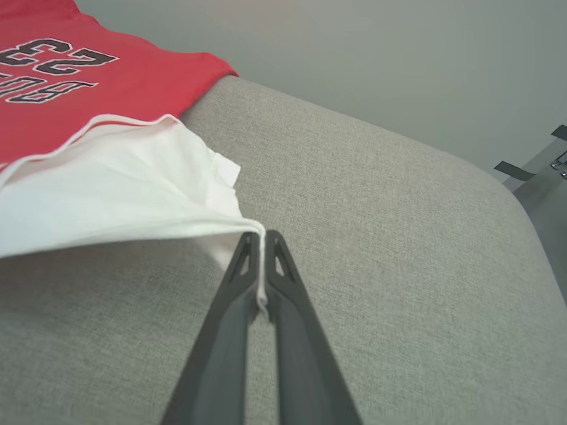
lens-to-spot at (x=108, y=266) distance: 16.0 cm
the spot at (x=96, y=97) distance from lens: 21.9 cm
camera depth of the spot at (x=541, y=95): 43.0 cm
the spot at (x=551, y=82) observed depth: 41.4 cm
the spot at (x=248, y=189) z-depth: 22.6 cm
